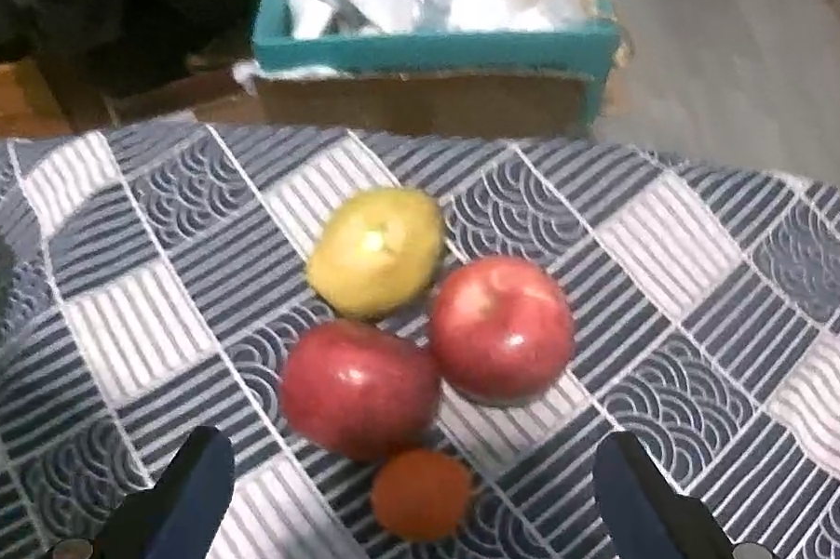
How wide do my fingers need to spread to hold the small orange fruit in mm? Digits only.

45

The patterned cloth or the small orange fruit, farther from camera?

patterned cloth

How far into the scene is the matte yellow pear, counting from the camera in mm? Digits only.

278

